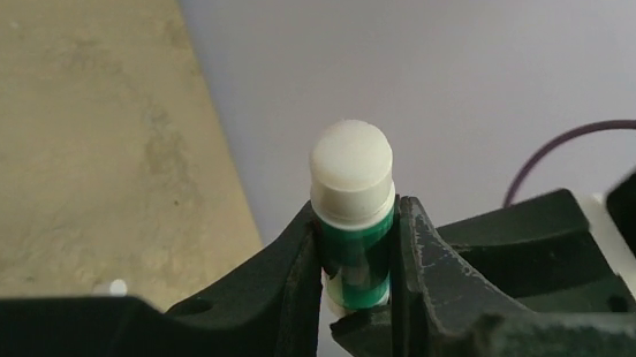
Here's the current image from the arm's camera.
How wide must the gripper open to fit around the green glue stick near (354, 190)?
0.017 m.
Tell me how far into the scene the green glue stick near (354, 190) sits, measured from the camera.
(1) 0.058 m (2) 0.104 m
2
